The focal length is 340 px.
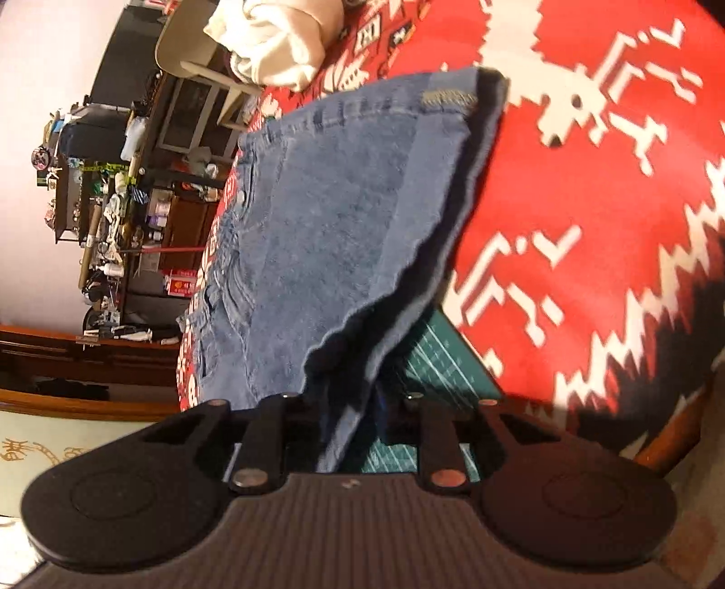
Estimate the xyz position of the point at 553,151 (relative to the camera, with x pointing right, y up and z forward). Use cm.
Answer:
(7.8, 5.7, 10.3)

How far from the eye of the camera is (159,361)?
2.308 meters

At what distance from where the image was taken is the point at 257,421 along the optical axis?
0.079m

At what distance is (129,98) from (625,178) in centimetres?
213.0

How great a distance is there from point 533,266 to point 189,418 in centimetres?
12.1

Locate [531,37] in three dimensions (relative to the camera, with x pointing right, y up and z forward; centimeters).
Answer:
(8.4, 12.2, 10.4)

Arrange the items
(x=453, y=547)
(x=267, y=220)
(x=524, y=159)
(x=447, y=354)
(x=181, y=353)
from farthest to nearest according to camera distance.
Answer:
(x=181, y=353) → (x=267, y=220) → (x=447, y=354) → (x=524, y=159) → (x=453, y=547)

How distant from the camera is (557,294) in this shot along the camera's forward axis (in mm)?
102

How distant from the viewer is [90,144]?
1155 mm

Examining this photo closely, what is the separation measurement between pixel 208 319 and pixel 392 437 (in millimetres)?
364

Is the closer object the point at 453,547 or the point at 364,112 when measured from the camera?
the point at 453,547

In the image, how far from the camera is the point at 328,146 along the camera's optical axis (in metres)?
0.217

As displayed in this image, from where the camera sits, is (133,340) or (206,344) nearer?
(206,344)

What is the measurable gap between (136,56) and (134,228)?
1022 millimetres

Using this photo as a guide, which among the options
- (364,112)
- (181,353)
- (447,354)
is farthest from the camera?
(181,353)

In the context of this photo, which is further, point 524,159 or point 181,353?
point 181,353

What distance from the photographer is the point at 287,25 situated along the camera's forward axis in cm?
21.4

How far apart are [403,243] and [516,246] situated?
0.173ft

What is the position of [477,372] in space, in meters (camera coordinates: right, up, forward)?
(0.051, -0.029, 0.126)

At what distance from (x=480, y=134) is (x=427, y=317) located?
0.087 metres

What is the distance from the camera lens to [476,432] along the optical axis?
8.0 cm

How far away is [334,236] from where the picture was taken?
20.0 cm

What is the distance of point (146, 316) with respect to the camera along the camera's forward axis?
2.322m
